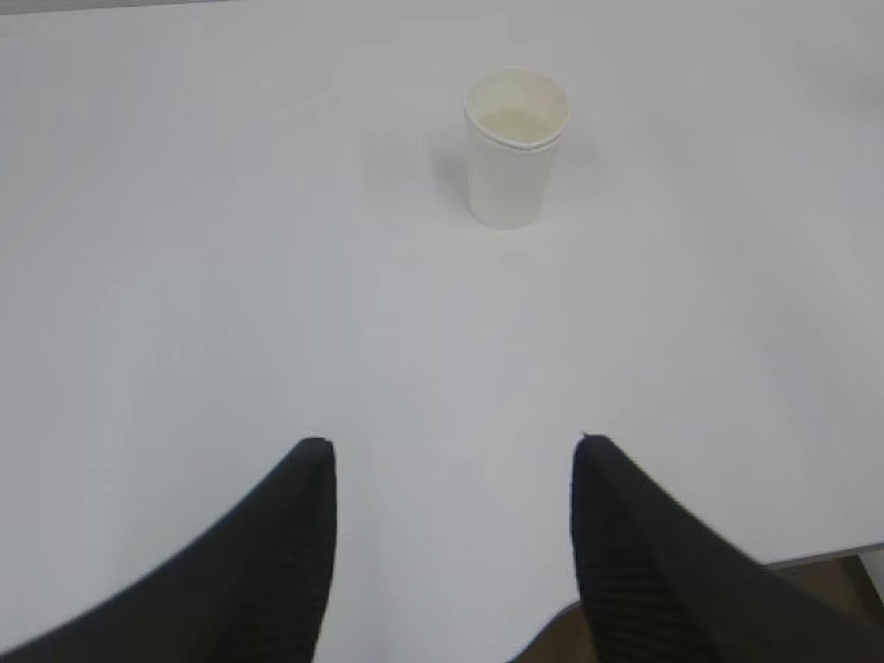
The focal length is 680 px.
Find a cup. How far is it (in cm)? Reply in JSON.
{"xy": [514, 107], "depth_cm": 43.6}
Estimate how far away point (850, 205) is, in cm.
49.6
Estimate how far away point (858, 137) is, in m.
0.541
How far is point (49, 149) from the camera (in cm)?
51.9
